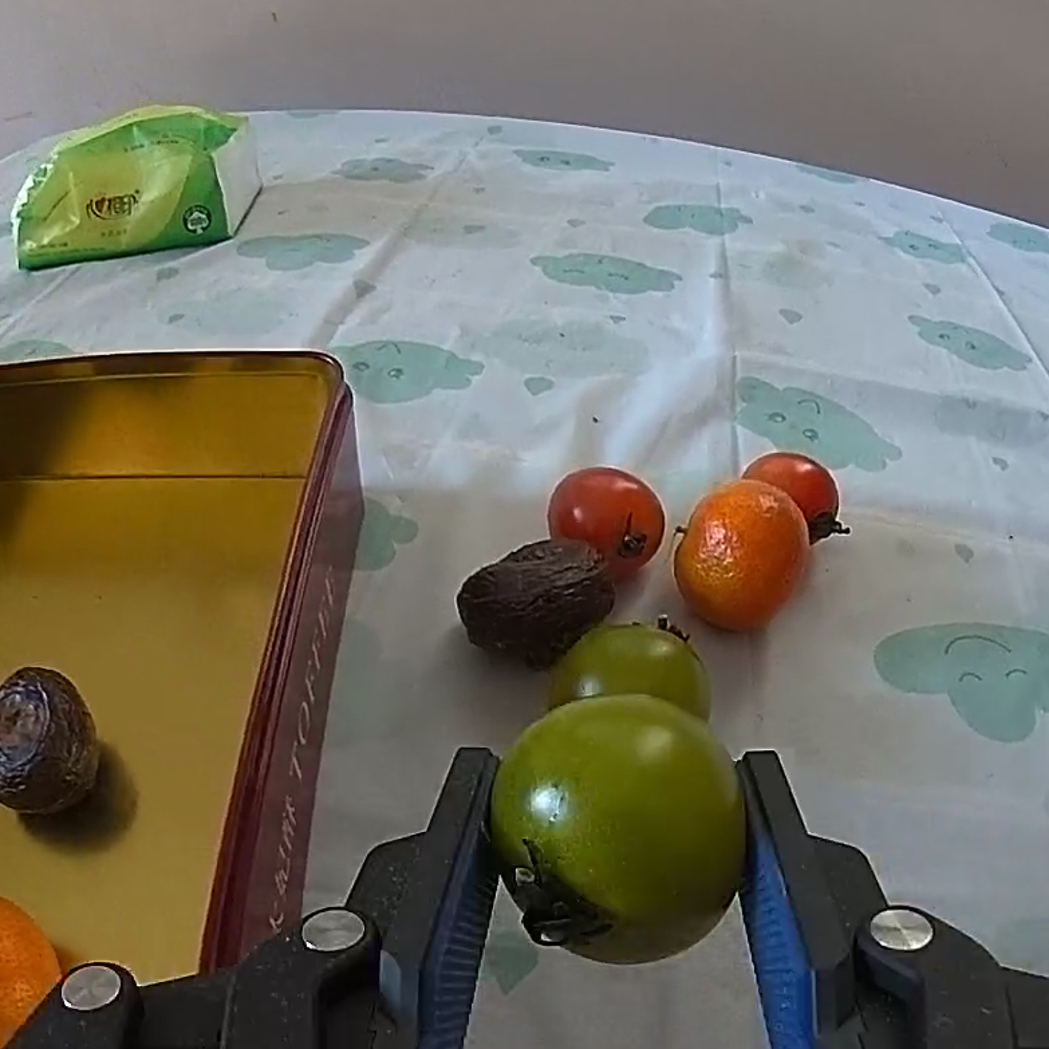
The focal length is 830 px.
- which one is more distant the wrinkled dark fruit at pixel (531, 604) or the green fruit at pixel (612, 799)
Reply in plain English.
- Comparing the wrinkled dark fruit at pixel (531, 604) with the green fruit at pixel (612, 799), the object at greater depth is the wrinkled dark fruit.
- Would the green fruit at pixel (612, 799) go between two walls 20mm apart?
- no
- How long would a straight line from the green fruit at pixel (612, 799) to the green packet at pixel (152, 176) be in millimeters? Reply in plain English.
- The distance of the green fruit at pixel (612, 799) from the green packet at pixel (152, 176) is about 425mm.
